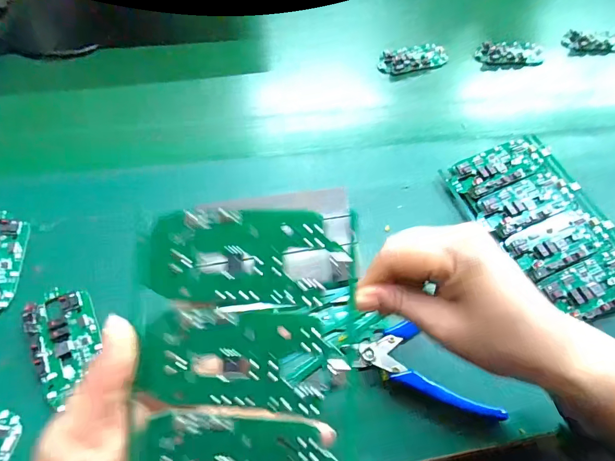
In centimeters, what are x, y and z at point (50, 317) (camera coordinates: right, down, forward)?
(-20.6, 7.0, 32.3)

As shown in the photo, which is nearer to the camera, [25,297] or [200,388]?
[200,388]

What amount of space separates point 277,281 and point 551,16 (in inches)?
42.03

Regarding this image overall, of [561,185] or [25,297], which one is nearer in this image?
[25,297]

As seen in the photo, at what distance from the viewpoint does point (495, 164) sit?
398mm

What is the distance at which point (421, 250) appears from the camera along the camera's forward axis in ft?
0.657

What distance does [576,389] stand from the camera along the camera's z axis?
19.0 centimetres

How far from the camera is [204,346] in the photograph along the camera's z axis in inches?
7.38

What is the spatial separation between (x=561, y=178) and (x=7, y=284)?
52.0 cm

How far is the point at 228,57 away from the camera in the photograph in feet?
2.105

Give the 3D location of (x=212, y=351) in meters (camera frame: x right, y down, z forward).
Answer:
(-0.045, 0.057, 0.187)

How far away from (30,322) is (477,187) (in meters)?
0.412

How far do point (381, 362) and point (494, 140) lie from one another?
285 millimetres

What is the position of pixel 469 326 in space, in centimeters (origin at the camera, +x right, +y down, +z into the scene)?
(8.2, 4.8, 19.1)

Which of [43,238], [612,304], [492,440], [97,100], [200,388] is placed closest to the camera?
[200,388]

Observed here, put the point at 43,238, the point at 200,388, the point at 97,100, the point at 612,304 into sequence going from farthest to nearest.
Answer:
the point at 97,100
the point at 43,238
the point at 612,304
the point at 200,388

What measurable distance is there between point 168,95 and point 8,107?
18.3 cm

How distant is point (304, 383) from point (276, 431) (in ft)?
0.082

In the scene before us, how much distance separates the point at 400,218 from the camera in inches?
15.48

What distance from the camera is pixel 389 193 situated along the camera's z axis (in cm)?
40.7

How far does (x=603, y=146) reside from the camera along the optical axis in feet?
1.380

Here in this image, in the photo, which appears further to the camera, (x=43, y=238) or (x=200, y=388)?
(x=43, y=238)

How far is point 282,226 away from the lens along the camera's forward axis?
18.7 cm
